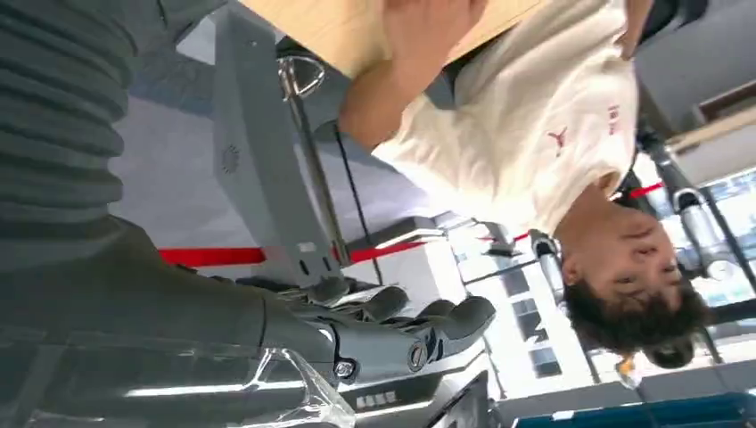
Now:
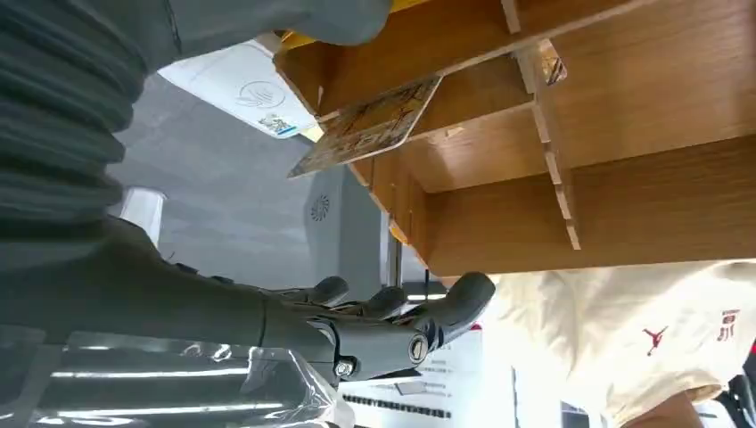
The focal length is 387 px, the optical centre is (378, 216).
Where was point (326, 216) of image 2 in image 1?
[238, 167]
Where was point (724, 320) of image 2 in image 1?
[607, 115]
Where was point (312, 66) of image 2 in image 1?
out of view
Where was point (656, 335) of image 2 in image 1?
[560, 137]
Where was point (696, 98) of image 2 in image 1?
out of view
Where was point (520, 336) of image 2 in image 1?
[450, 172]
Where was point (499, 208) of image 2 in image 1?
out of view
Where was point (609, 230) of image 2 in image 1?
out of view
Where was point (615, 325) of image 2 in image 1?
[525, 134]
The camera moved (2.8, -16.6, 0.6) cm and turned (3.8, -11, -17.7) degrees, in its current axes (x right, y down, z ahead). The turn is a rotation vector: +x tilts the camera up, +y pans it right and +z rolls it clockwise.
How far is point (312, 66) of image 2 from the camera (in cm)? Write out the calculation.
In image 1: out of view, so can't triangulate
Depth by eye ≈ 18.3 cm
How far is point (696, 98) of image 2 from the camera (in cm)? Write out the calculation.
In image 1: out of view, so can't triangulate
Depth by eye ≈ 18.1 cm
